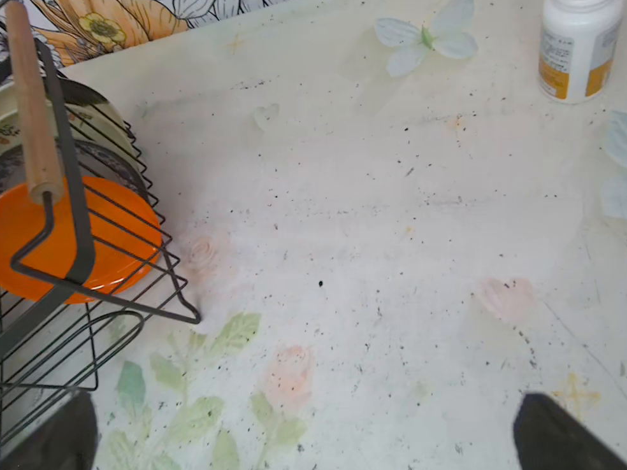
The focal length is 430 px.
(1) From the tips of the fingers, how far is it to the orange plate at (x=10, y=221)?
Solution: roughly 36.3 cm
(2) Is the small white pill bottle on the gripper's right or left side?
Solution: Right, I think.
(3) Robot self-check: advance 10 cm in gripper direction; still short of the small white pill bottle? Yes or no?
Solution: Yes
